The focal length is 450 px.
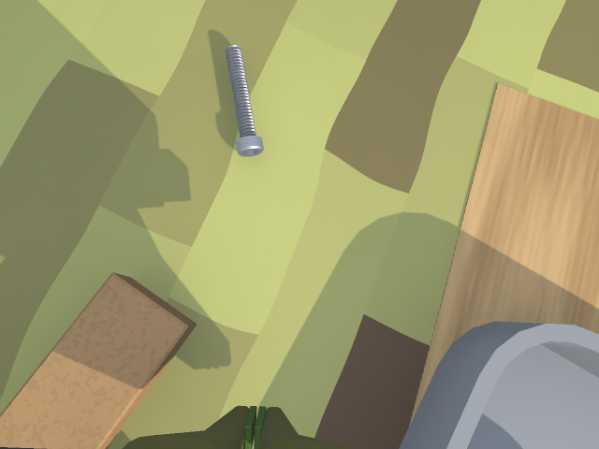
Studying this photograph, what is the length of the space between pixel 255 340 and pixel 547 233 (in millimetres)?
114

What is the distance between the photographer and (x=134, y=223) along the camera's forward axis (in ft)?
0.502

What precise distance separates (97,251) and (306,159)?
0.078 metres

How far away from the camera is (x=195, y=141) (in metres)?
0.161

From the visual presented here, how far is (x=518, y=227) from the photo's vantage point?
0.166m

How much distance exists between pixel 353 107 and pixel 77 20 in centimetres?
10.6

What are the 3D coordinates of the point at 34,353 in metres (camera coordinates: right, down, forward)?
(-0.084, 0.041, 0.142)

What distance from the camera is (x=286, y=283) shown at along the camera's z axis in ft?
0.506

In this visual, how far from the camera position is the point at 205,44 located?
0.168 meters

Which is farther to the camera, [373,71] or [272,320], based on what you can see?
[373,71]

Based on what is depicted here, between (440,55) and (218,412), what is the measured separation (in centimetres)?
15.4

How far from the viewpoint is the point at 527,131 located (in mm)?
174

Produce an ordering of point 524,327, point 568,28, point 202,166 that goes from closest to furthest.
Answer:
point 524,327 < point 202,166 < point 568,28

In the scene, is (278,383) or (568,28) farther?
(568,28)

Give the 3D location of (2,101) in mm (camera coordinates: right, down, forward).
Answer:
(-103, -43, 157)

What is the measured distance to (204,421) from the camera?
0.144 metres

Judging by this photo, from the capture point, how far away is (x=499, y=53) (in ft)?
0.590
